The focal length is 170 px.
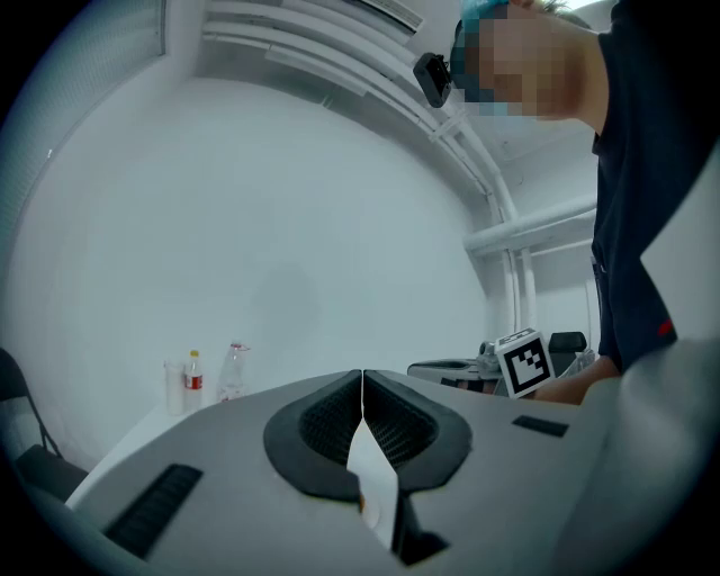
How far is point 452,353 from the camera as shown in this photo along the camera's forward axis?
1.21 m

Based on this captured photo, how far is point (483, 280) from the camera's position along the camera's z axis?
68.02 inches

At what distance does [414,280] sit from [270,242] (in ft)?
2.79

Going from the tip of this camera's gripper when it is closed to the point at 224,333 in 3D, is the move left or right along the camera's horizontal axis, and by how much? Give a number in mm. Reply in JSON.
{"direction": "left", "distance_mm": 504}

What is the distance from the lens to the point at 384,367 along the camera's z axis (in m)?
0.85

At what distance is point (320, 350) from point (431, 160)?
2161 millimetres

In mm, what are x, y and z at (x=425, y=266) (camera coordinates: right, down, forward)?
(457, -150, 1158)

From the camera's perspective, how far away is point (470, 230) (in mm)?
1765

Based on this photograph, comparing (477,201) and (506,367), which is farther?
(477,201)

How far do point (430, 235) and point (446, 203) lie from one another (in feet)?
2.02

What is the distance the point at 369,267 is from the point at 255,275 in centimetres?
54.5

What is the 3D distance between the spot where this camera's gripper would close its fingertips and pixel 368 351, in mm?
758

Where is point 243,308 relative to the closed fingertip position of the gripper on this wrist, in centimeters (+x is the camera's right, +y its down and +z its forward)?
(-44.8, 2.8, 44.9)

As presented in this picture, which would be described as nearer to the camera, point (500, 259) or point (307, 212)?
point (307, 212)

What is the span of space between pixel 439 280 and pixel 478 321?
0.79 meters

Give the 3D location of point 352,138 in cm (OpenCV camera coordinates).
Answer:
(-6.4, -108.5, 100.7)

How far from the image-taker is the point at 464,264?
4.930ft

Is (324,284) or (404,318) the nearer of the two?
(324,284)

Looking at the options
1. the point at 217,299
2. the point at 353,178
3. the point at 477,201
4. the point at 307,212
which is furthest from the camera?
the point at 477,201

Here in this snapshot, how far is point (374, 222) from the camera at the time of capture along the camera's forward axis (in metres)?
0.96

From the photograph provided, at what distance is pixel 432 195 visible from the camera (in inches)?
55.37

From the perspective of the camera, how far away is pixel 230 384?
448 millimetres

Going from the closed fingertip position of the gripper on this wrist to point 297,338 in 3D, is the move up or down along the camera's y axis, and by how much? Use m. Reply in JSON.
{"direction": "down", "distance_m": 0.154}

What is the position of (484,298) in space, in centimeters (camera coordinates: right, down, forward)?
(138.5, 13.1, 167.0)

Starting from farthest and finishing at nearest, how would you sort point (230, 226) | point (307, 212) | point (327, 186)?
point (327, 186), point (307, 212), point (230, 226)

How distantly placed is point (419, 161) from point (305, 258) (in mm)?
1570

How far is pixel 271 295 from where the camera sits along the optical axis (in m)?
0.62
